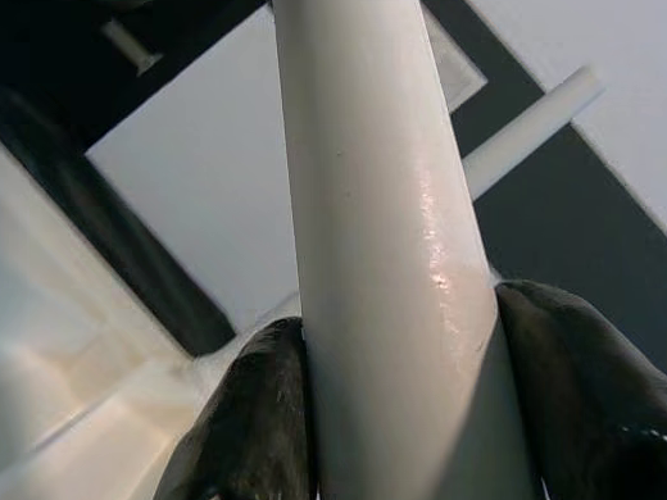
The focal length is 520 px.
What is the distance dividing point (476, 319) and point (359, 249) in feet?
0.070

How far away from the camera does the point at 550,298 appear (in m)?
0.076

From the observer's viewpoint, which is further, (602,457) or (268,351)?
(268,351)

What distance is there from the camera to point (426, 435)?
0.230 ft

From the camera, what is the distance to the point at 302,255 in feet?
0.298

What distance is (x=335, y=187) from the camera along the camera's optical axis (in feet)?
0.292

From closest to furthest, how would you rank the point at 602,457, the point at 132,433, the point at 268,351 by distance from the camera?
the point at 602,457 < the point at 268,351 < the point at 132,433

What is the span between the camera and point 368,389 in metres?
0.075

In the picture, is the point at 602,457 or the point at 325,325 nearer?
the point at 602,457

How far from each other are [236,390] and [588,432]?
0.044 m

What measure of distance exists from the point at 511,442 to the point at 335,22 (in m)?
0.081

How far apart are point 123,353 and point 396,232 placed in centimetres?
24.6

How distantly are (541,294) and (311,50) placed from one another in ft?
0.205

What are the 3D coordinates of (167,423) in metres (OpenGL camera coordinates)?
(-0.086, -0.090, -0.271)

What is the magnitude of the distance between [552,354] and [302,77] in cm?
6.8

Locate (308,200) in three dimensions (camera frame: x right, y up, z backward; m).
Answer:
(-0.004, 0.009, -0.092)

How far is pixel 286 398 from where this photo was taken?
2.77 inches

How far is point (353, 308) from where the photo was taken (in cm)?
8.0

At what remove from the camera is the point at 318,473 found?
0.257 feet

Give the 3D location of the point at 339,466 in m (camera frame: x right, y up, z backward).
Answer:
(0.001, -0.031, -0.074)

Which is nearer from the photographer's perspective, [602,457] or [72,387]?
[602,457]

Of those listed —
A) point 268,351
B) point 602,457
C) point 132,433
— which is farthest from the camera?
point 132,433

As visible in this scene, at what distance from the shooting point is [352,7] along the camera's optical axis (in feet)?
0.335
